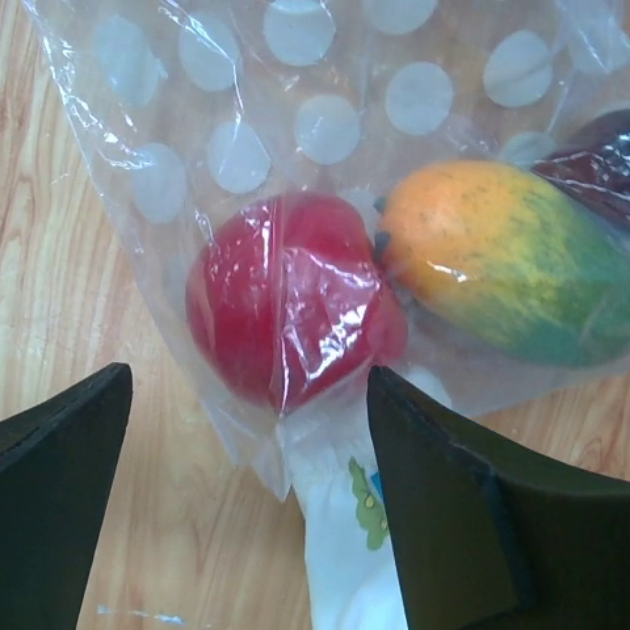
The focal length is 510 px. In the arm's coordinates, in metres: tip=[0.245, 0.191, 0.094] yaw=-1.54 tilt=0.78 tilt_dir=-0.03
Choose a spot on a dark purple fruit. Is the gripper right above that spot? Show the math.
Dark purple fruit: at (624, 164)
Where the gripper would land: (245, 367)
Error right in the image ≈ 0.140 m
Error up in the image ≈ 0.071 m
Image right, in the arm's axes = (cos(yaw), sin(yaw)) = (cos(-1.54), sin(-1.54)) = (0.031, -1.000)
Image up, in the arm's axes = (-sin(yaw), cos(yaw)) = (1.000, 0.031)
Move = error right × image right + error up × image up = 0.140 × (0.031, -1.000) + 0.071 × (1.000, 0.031) = (0.075, -0.138) m
Goal = tip + move = (0.245, 0.191) + (0.075, -0.138) = (0.320, 0.053) m
Distance to move = √(0.075² + (-0.138)²) = 0.157 m
Lined up (within 0.02 m)? 0.157 ≥ 0.02, so no
